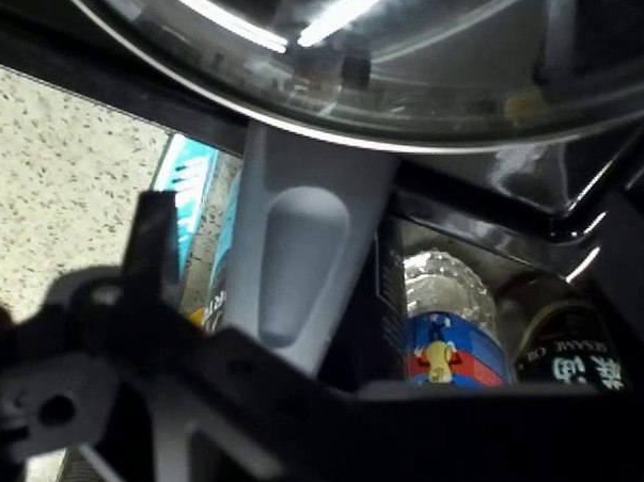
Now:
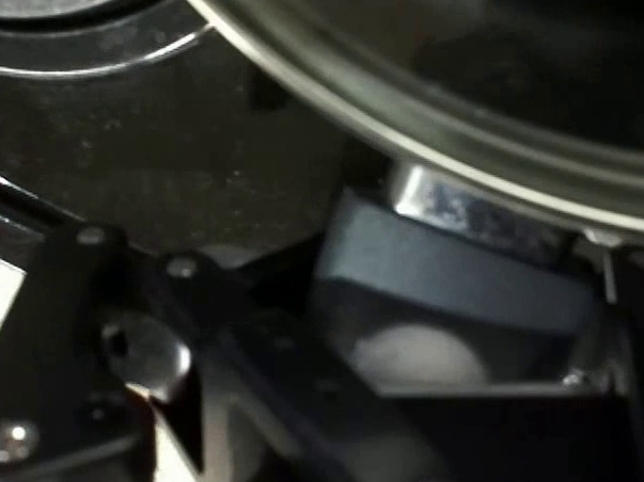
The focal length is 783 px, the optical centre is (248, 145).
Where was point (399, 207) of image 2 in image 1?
moved
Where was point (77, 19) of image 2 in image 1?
out of view
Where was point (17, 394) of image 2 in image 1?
on the gripper
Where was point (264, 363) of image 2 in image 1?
on the gripper
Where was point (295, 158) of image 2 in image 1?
out of view
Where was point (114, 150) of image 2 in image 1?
out of view
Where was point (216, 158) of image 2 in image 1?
out of view
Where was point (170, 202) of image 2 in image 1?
out of view
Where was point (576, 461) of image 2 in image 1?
on the gripper
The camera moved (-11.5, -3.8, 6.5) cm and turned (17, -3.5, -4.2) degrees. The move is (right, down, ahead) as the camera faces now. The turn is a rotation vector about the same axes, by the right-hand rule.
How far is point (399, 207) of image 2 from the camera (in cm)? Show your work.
In image 1: it moved, so can't triangulate
Estimated depth ≈ 14.1 cm
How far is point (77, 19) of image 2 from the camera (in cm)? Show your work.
In image 1: out of view, so can't triangulate
Estimated depth ≈ 20.9 cm
